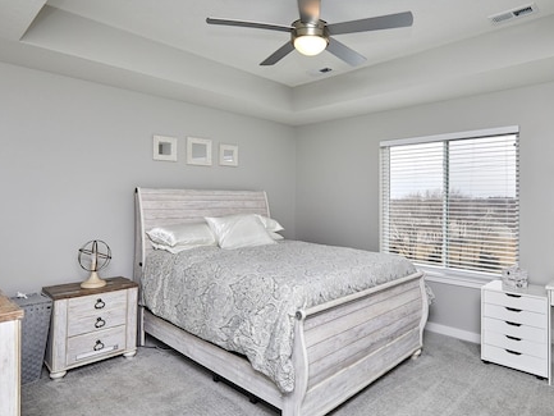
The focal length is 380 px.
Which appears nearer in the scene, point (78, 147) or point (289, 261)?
point (289, 261)

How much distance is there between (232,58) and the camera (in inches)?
147

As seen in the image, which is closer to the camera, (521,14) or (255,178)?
(521,14)

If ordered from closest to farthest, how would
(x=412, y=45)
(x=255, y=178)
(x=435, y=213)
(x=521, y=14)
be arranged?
(x=521, y=14) < (x=412, y=45) < (x=435, y=213) < (x=255, y=178)

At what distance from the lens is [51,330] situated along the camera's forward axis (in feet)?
10.3

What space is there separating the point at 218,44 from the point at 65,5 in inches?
44.6

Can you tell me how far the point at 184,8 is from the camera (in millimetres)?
2791

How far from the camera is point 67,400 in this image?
2.82m

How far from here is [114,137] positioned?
3829 mm

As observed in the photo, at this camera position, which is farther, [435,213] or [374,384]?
[435,213]

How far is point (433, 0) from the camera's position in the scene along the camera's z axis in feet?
8.06

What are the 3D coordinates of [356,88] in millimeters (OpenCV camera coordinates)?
(835, -1243, 3884)

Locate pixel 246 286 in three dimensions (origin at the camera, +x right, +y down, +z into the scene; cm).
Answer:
(-19, 51, 257)

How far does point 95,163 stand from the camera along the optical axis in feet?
12.2

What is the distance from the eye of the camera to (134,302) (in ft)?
11.5

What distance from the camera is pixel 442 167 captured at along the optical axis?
389cm

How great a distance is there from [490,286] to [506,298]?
20 centimetres

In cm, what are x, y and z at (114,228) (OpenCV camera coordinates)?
(-154, 19, 388)

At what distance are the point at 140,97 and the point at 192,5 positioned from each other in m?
1.48

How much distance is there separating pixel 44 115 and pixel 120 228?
118cm

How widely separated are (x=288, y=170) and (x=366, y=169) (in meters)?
1.26

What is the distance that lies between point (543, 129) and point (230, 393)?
3.34 m

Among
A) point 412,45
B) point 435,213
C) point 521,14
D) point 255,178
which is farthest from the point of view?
point 255,178
